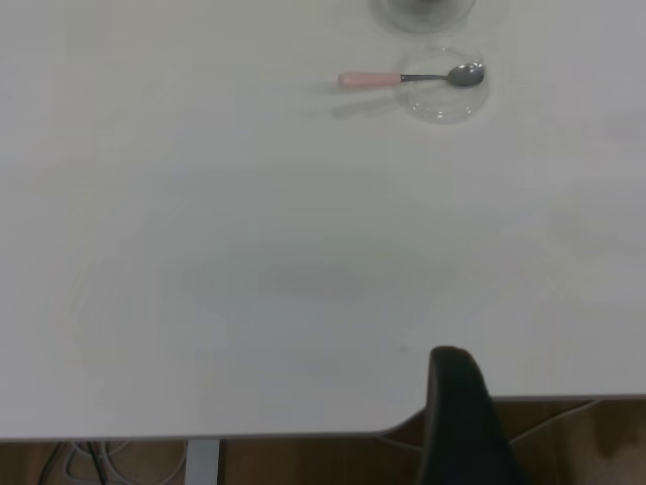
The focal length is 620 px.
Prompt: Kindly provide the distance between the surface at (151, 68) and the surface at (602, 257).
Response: 17.0 in

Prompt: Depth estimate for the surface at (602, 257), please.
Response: 19.7 in

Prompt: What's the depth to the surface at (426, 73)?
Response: 22.7 in

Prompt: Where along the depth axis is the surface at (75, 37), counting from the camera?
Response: 23.5 in

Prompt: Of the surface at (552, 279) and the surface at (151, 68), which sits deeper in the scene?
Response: the surface at (151, 68)

